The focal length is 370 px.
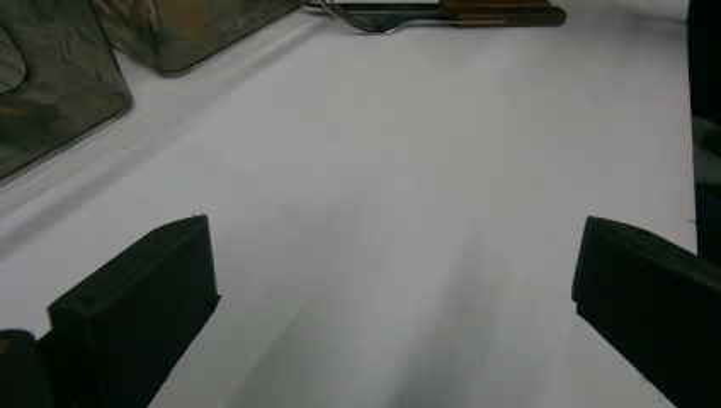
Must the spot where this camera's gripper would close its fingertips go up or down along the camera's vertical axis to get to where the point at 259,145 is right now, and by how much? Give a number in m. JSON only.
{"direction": "up", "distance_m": 0.035}

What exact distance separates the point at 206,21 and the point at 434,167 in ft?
0.477

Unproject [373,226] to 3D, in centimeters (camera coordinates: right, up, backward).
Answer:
(0.5, -0.9, -15.3)

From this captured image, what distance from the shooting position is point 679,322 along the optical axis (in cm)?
6.4

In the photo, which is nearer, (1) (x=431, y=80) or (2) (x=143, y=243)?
(2) (x=143, y=243)

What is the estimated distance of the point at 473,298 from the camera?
0.454 feet

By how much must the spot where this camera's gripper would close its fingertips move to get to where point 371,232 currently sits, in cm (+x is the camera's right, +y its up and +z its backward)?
(-0.5, -0.4, -3.8)

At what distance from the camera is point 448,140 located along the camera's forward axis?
0.635 ft

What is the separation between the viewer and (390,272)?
141 millimetres

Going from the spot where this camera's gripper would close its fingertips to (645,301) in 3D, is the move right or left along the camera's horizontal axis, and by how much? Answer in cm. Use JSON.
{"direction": "right", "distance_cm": 4.4}

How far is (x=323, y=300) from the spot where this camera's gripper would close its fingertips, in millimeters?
39

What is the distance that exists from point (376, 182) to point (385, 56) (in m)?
0.110

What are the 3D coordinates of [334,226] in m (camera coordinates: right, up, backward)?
(-0.011, -0.009, -0.151)

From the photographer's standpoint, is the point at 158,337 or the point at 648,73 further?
the point at 648,73

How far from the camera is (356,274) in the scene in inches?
5.46

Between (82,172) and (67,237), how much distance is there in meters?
0.033

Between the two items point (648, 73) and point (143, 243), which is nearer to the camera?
point (143, 243)

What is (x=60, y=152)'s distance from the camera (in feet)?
0.518

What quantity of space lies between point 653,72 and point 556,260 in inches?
8.32

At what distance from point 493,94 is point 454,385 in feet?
0.569

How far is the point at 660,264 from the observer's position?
0.066 meters

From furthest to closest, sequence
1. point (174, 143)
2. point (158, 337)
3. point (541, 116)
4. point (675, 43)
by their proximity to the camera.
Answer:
point (675, 43), point (541, 116), point (174, 143), point (158, 337)

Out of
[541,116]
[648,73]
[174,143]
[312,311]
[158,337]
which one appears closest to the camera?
[158,337]

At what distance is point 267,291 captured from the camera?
13.0 centimetres

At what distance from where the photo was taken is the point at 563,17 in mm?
289

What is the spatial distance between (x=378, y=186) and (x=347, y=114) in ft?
0.169

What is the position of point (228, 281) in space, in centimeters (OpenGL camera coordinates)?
(-4.7, -2.7, -13.1)
